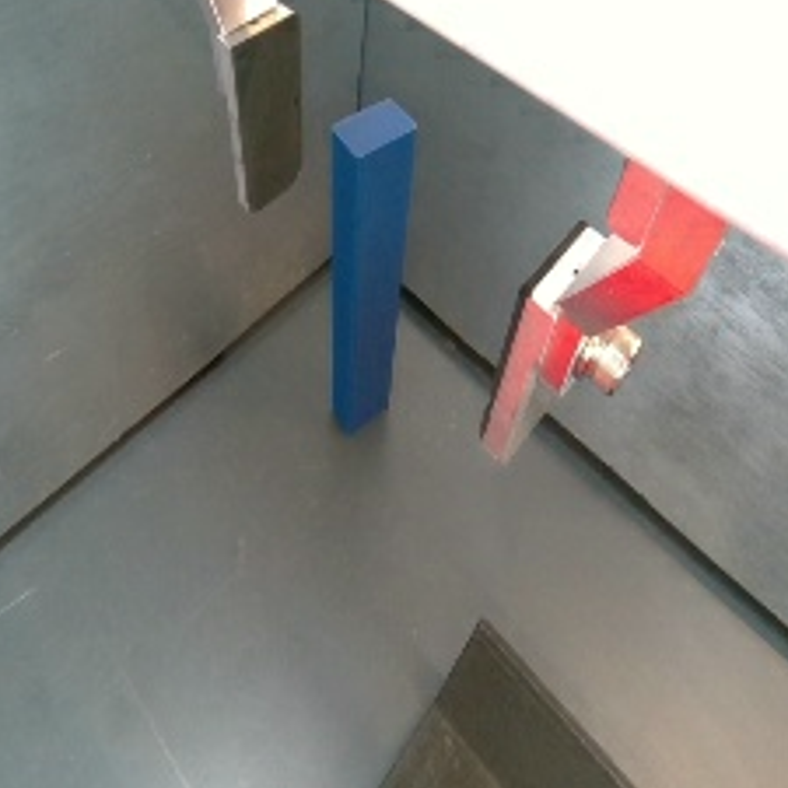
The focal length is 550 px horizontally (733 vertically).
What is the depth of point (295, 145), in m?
0.135
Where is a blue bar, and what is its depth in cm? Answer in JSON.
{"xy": [372, 152], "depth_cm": 22.4}
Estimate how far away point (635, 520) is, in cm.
31.5
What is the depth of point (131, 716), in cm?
26.4
